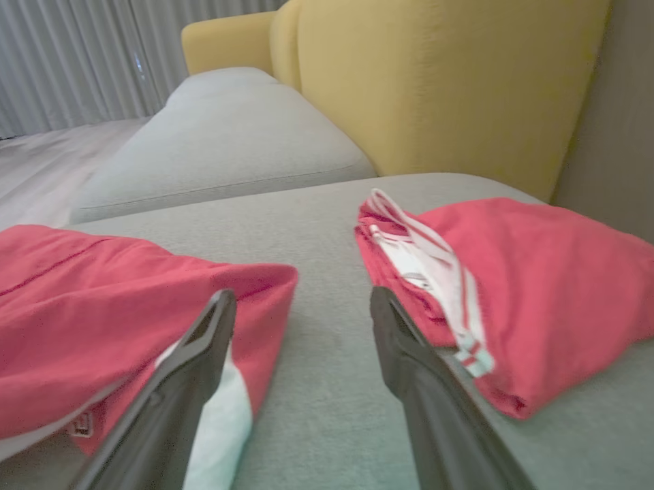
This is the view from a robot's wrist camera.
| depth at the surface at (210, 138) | 68.1 cm. |
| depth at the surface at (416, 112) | 54.8 cm. |
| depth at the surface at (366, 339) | 19.9 cm. |
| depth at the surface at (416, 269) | 22.4 cm. |
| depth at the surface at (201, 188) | 55.5 cm. |
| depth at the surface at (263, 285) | 17.4 cm. |
